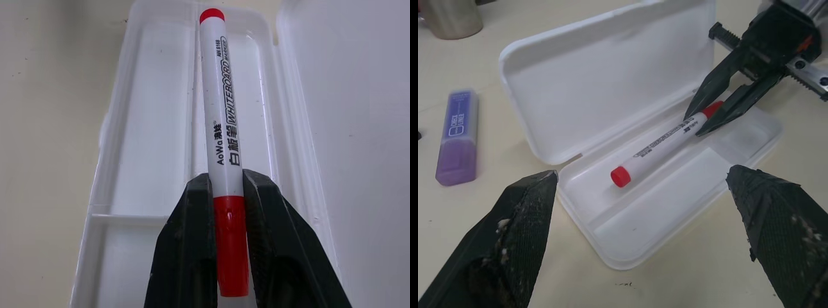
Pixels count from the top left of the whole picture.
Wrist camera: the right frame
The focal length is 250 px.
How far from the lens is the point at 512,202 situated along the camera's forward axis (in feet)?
0.230

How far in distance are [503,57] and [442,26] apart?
0.311 metres

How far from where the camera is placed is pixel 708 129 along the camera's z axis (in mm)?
208

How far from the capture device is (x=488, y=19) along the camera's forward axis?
0.408 meters

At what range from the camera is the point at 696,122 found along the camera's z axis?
0.691 feet

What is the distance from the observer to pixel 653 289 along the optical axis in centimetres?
15.8

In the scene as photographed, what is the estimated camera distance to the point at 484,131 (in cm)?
24.6

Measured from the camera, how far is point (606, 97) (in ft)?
0.664

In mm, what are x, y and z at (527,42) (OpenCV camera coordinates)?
(-56, -66, 147)

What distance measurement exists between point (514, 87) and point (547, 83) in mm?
21

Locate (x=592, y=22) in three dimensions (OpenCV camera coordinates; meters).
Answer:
(-0.019, -0.086, 0.163)

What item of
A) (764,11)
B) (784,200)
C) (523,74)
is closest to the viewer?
(784,200)

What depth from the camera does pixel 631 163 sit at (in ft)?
0.598

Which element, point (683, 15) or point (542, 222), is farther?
point (683, 15)

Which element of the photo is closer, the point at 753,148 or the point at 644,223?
the point at 644,223

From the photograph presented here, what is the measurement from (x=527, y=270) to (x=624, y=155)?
161 mm

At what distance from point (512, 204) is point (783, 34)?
0.212 meters
